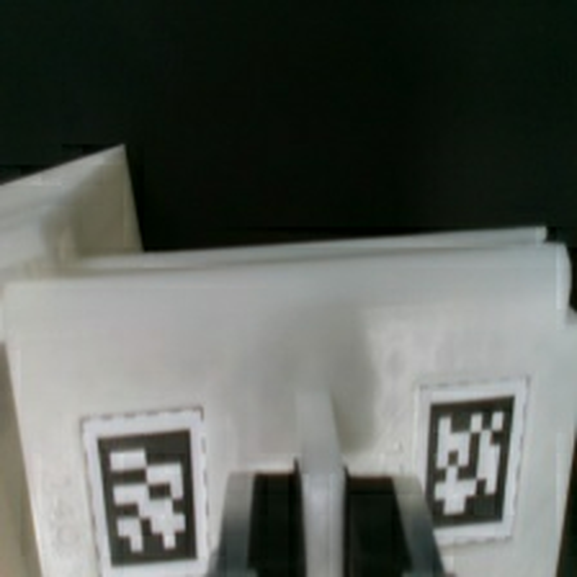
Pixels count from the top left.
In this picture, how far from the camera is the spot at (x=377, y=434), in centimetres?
11.6 cm.
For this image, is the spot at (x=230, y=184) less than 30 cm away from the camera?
Yes.
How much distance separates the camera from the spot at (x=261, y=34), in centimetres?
13.4 cm.
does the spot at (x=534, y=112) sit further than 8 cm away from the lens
Yes.
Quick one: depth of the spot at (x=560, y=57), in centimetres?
14.4 cm.
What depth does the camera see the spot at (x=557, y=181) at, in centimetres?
15.2 cm.
